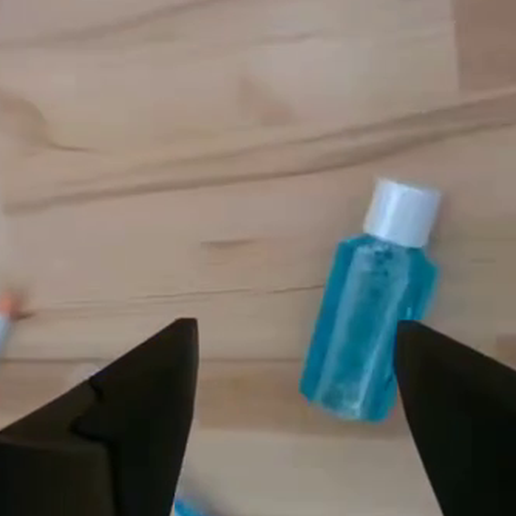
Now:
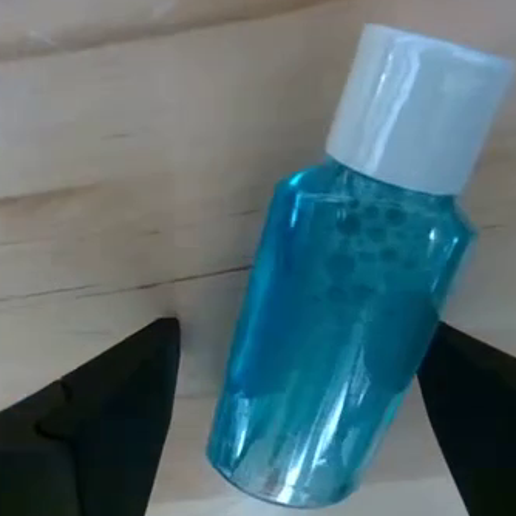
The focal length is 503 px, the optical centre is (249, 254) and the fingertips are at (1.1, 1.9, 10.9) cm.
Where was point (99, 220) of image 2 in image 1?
[260, 256]
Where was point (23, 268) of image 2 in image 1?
[221, 277]
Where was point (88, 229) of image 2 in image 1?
[254, 260]
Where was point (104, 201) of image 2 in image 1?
[263, 247]
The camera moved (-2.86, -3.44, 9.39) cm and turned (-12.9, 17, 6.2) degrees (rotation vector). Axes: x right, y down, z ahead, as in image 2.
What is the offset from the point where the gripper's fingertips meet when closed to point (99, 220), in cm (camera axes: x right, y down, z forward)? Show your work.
Match in image 1: (260, 256)
Lens distortion: small
With the camera's turn undone = (260, 256) rotated by (12.9, -17, -6.2) degrees = (99, 145)
Parallax in y = 145 − 220 = -75 px
Pixels from centre = 145 − 254 = -109 px
Depth = (focal length × move down − pixels from centre × move ahead) / parallax = (503 × (-3.44) − (-109) × 9.39) / (-75) = (-1730.32 − (-1023.51)) / (-75) = -706.81 / (-75) = 9.4 cm
Right of the camera = (x − centre x) × depth / focal length = (99 − 249) × 9.4 / 503 = -2.8 cm
Down from the camera = (y − centre y) × depth / focal length = (220 − 254) × 9.4 / 503 = -0.6 cm
From the fingertips = (right, down, depth) − fingertips = (-2.8, -0.6, 9.4) − (1.1, 1.9, 10.9) = (-3.9, -2.5, -1.5) cm
Between the fingers? no
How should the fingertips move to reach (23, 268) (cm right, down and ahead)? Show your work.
Match in image 1: (221, 277)
Lens distortion: small
With the camera's turn undone = (221, 277) rotated by (12.9, -17, -6.2) degrees = (59, 172)
Parallax in y = 172 − 268 = -96 px
Pixels from centre = 172 − 254 = -82 px
Depth = (focal length × move down − pixels from centre × move ahead) / parallax = (503 × (-3.44) − (-82) × 9.39) / (-96) = (-1730.32 − (-769.98)) / (-96) = -960.34 / (-96) = 10.0 cm
Right of the camera = (x − centre x) × depth / focal length = (23 − 249) × 10.0 / 503 = -4.5 cm
Down from the camera = (y − centre y) × depth / focal length = (268 − 254) × 10.0 / 503 = 0.3 cm
From the fingertips = (right, down, depth) − fingertips = (-4.5, 0.3, 10.0) − (1.1, 1.9, 10.9) = (-5.6, -1.6, -0.9) cm
Between the fingers? no
